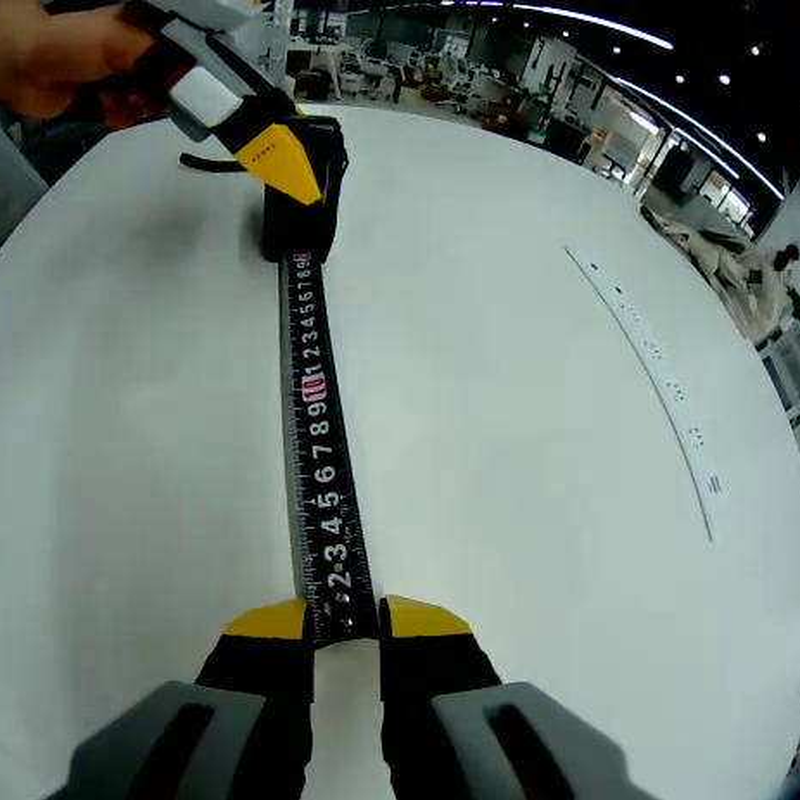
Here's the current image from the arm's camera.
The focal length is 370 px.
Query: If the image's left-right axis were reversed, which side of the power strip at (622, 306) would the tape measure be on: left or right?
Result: right
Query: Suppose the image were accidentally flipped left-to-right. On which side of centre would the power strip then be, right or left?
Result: left
